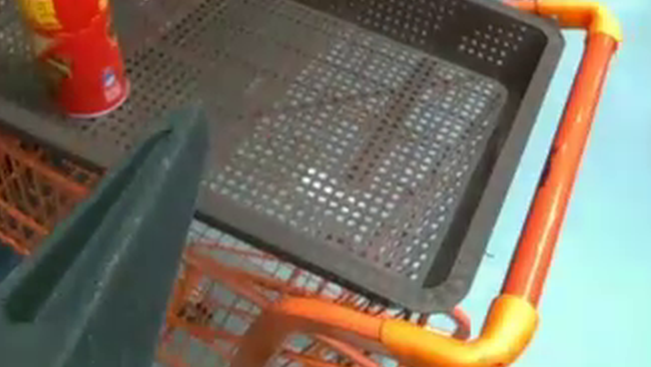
Operator: If I'm looking through this camera, how far away is the spot at pixel <307, 215>?
Robot: 0.57 m
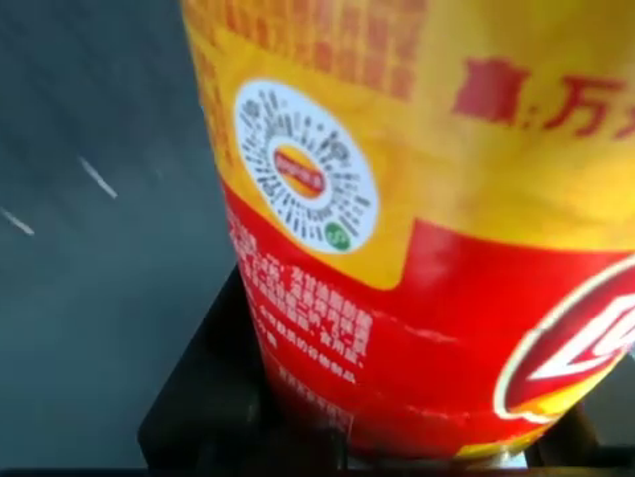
Operator: If I'm looking through this camera, how far away is the spot at pixel <58, 453>?
Robot: 0.20 m
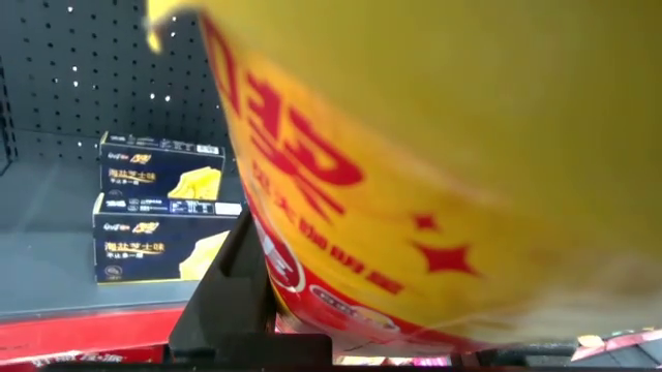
Operator: If I'm looking through this camera, how far away is the spot at pixel <124, 230>?
Robot: 0.35 m
